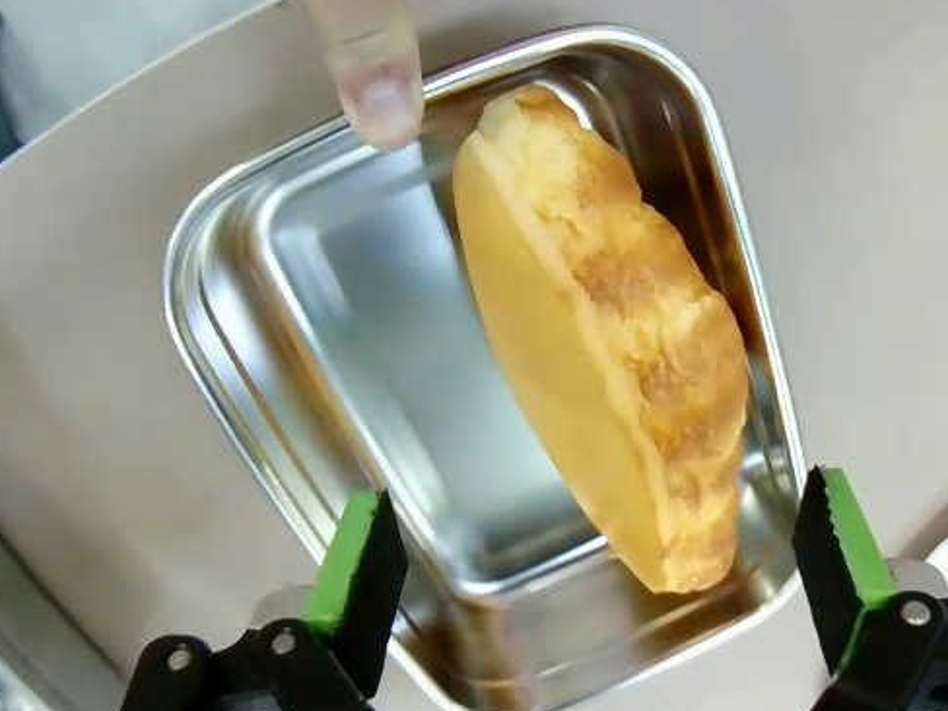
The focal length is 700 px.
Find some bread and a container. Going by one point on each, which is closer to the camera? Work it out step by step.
Bread: at (616, 344), depth ≈ 14.7 cm
Container: at (323, 315), depth ≈ 19.1 cm
Depths: 14.7 < 19.1
Closer to the camera: bread
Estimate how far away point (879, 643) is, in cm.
8.4
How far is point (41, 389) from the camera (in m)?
0.181
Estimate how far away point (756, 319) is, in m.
0.166
